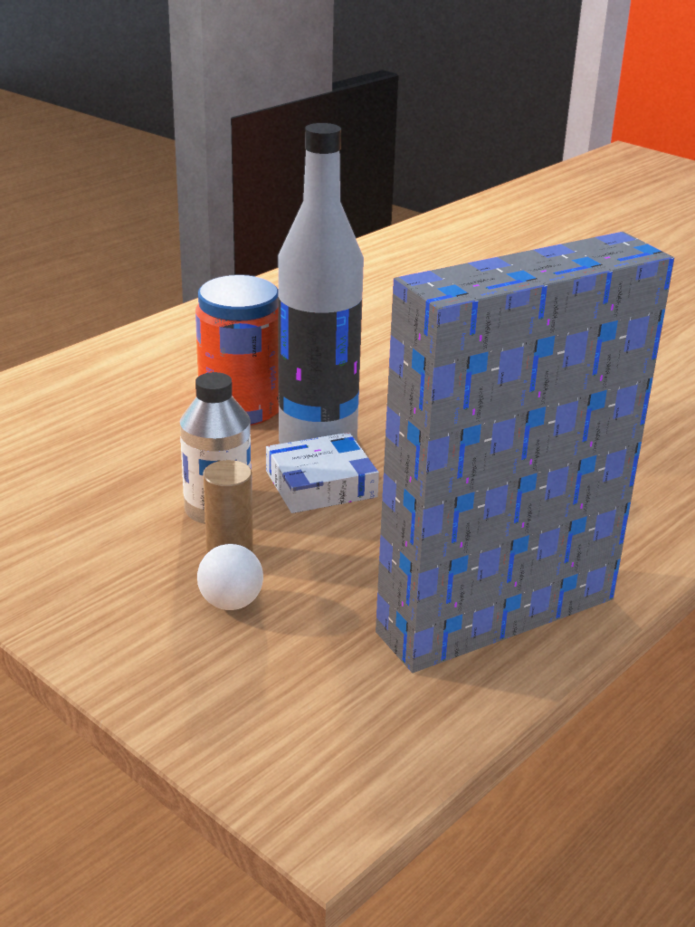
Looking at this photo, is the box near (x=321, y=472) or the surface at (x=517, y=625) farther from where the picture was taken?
box near (x=321, y=472)
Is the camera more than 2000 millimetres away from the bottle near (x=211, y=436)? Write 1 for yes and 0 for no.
0
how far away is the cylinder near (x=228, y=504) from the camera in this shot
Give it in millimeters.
961
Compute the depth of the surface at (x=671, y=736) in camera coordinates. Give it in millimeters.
2130
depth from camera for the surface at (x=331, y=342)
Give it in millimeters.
1082
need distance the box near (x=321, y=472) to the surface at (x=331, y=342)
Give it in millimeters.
116
